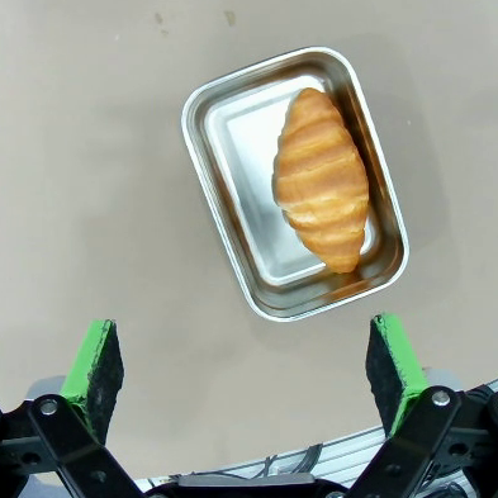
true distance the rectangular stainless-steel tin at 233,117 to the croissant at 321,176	0.088 m
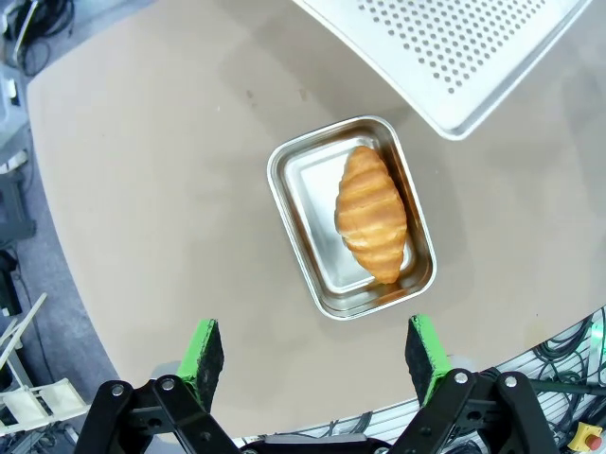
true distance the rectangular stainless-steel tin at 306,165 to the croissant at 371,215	0.091 m
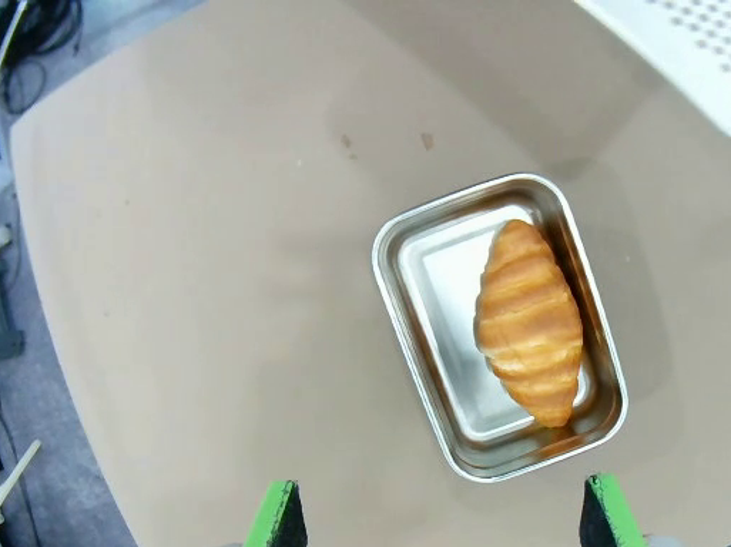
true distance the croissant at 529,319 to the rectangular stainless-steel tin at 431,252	0.088 m
